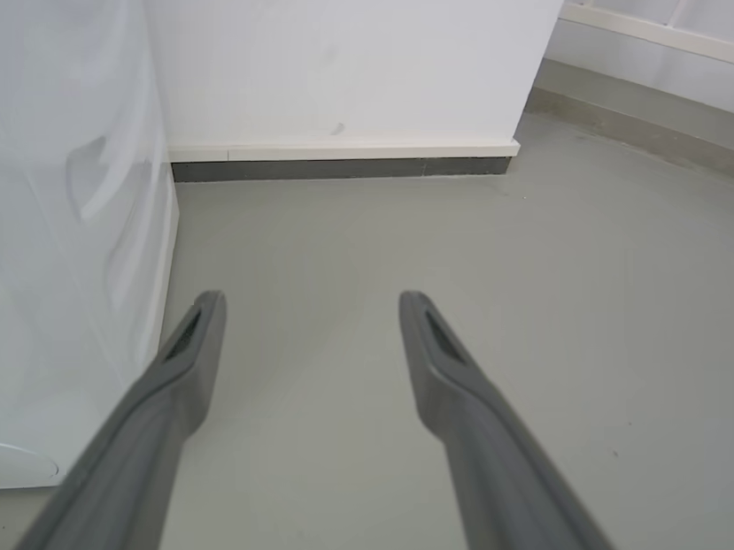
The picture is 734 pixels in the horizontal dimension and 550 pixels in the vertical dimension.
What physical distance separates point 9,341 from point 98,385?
0.093 meters

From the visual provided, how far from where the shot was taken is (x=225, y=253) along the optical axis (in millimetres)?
703

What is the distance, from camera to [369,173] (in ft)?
2.991

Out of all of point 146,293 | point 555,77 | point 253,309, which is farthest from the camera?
point 555,77

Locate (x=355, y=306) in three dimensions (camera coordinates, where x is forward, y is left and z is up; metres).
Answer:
(0.659, 0.018, -0.047)

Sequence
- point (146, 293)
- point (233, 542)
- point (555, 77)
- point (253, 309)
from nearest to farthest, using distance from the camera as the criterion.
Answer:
point (233, 542) → point (146, 293) → point (253, 309) → point (555, 77)

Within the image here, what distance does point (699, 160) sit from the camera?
1127 mm

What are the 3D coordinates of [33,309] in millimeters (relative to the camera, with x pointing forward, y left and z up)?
(225, 191, -20)

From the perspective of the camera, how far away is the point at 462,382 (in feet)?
0.280

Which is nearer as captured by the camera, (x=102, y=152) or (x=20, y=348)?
(x=20, y=348)

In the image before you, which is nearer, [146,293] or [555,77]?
[146,293]

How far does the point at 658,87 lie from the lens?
132.4cm

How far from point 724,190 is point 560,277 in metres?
0.590

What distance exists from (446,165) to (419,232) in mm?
206

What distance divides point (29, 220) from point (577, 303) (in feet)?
2.389

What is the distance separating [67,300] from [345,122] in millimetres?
655

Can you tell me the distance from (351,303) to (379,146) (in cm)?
36.0

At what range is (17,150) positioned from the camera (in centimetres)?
21.0

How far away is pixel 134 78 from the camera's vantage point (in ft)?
1.585

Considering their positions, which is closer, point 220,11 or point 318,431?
point 318,431

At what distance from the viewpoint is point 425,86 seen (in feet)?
2.677

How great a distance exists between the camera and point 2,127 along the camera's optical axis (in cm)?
19.8

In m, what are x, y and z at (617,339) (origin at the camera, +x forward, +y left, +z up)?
(0.685, -0.363, -0.095)
